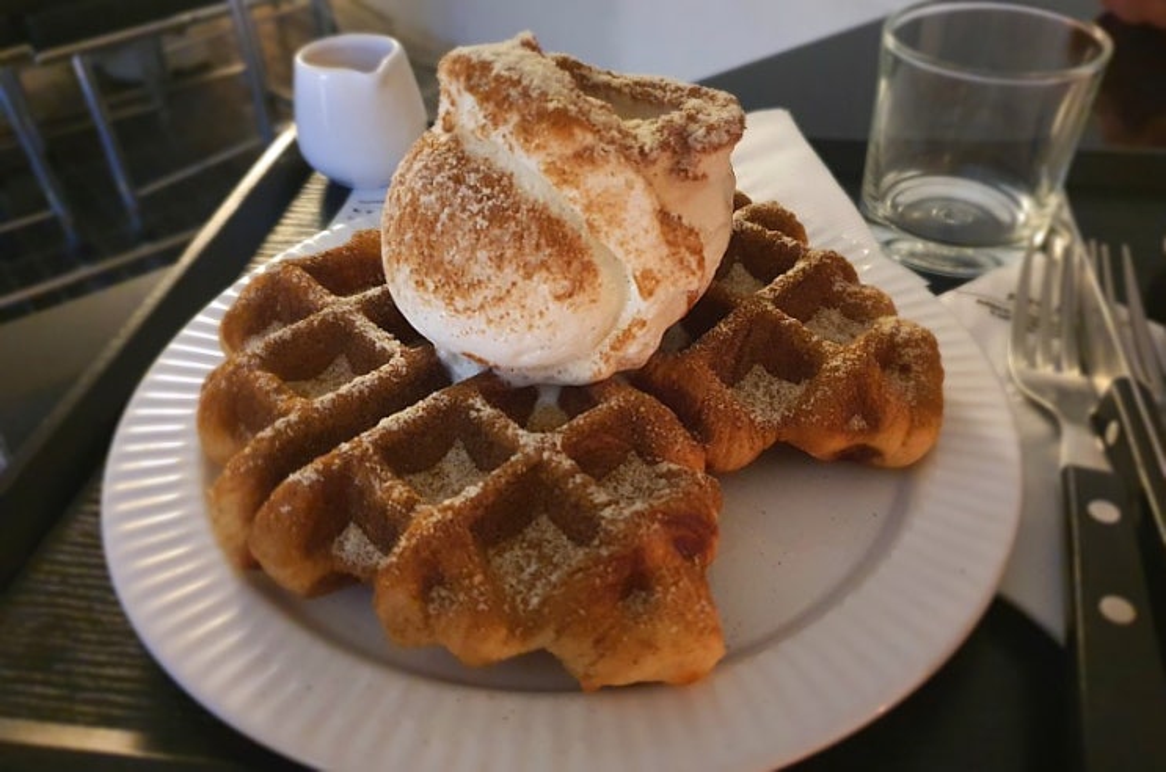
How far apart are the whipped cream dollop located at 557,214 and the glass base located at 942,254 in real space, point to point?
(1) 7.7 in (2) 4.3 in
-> 1
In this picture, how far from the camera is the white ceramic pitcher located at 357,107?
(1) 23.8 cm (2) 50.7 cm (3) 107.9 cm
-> 2
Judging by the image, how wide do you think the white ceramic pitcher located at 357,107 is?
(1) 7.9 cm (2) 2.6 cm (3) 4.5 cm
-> 3
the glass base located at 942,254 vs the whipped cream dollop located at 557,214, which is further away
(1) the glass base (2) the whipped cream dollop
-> 1
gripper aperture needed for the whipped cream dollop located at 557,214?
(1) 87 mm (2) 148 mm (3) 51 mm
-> 1
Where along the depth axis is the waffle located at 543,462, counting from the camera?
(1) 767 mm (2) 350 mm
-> 2
